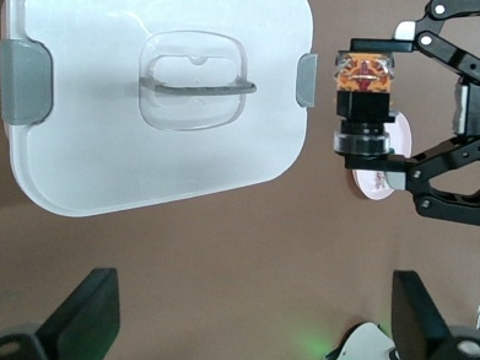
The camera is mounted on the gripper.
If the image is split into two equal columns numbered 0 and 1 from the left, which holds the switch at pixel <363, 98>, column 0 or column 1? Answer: column 1
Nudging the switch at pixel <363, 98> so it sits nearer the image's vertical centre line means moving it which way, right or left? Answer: left
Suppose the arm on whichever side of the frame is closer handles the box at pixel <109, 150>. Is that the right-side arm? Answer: no
